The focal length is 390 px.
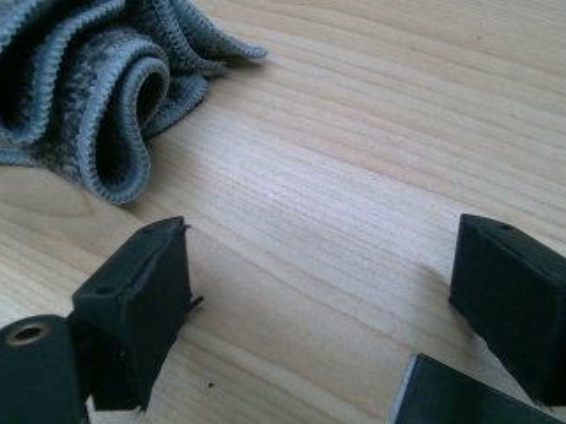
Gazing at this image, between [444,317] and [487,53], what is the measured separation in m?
0.11

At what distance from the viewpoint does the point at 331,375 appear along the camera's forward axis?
0.10m

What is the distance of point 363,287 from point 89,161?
79 millimetres

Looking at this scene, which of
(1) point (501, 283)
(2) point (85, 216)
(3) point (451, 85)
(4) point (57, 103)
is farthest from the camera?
(3) point (451, 85)

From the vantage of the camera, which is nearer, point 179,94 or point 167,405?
point 167,405

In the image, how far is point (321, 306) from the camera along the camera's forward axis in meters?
0.10

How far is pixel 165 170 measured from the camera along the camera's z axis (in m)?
0.13

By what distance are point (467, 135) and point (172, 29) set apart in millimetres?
105

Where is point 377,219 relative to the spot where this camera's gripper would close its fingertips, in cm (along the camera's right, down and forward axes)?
(1.9, -0.6, 0.5)

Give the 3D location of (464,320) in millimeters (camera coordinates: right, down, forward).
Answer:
(48, 29, 100)

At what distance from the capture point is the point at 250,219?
0.12 meters

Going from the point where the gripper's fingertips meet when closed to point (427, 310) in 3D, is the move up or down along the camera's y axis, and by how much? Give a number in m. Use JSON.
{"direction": "down", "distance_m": 0.018}

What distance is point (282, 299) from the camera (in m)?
0.11

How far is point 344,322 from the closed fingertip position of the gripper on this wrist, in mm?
24

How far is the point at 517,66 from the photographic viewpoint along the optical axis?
149 millimetres

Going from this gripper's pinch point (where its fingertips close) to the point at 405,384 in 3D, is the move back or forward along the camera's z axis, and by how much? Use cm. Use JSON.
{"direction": "back", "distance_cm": 1.7}

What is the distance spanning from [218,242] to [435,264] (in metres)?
0.06

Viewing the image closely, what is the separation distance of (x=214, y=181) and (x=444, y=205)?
0.07 m

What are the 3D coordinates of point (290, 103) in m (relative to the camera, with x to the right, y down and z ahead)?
(0.003, -0.040, 0.141)

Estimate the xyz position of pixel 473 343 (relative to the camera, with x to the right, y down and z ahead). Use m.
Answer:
(0.050, 0.034, 0.099)

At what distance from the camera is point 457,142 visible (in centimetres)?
13.1

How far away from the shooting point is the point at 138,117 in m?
0.12

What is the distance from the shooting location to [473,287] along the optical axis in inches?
3.24

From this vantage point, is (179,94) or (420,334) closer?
(420,334)

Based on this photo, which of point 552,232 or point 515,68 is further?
point 515,68

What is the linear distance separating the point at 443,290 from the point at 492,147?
0.187 ft

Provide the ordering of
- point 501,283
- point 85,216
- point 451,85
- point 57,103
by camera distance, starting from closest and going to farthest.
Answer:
point 501,283 → point 57,103 → point 85,216 → point 451,85
